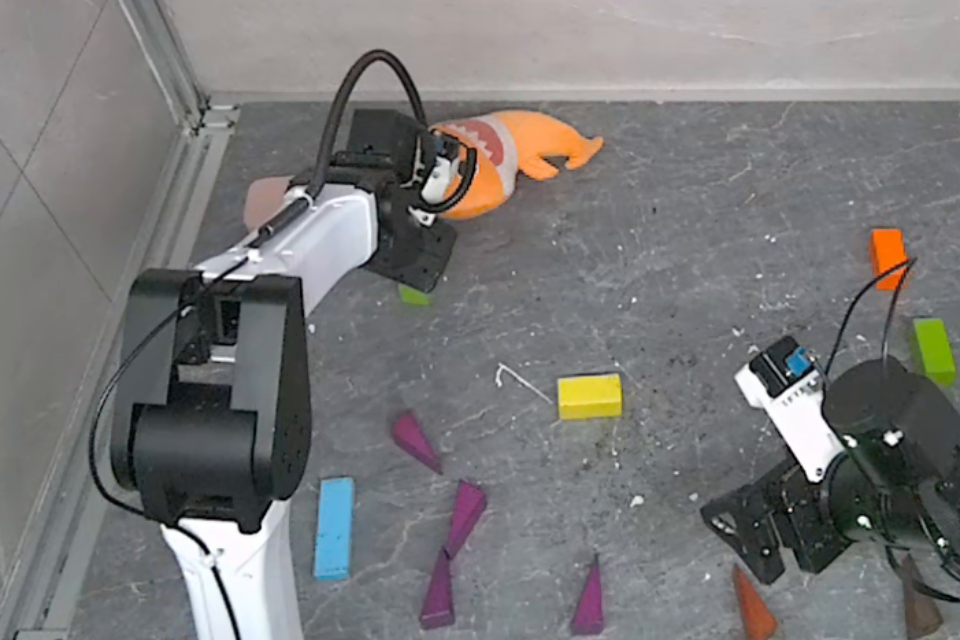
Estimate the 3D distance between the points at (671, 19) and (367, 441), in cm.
57.8
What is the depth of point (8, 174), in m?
0.926
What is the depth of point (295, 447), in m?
0.573
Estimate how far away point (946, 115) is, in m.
1.223
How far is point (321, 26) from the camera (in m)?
1.185
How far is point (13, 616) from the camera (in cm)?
89.6
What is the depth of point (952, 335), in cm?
101.3
